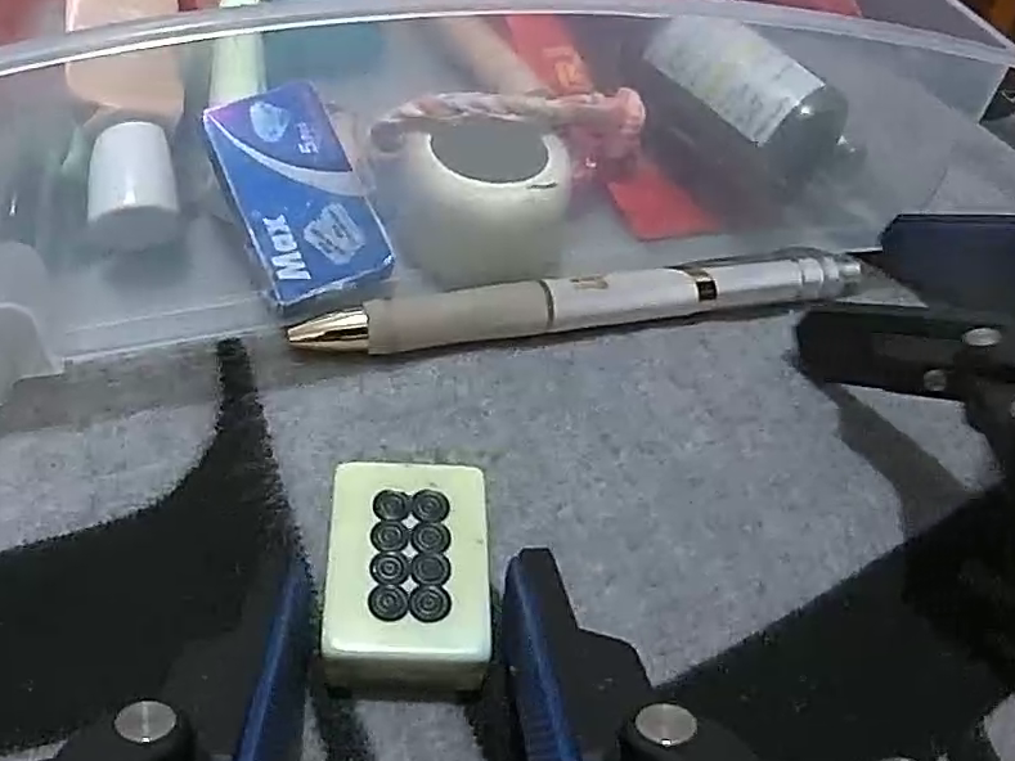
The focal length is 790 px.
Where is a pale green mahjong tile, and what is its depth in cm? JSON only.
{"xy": [407, 588], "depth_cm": 11.4}
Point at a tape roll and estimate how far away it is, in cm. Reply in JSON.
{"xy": [488, 196], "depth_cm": 14.8}
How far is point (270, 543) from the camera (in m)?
0.135
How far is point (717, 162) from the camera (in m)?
0.156
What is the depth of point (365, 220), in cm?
14.6
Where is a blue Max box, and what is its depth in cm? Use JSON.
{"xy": [301, 215], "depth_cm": 14.0}
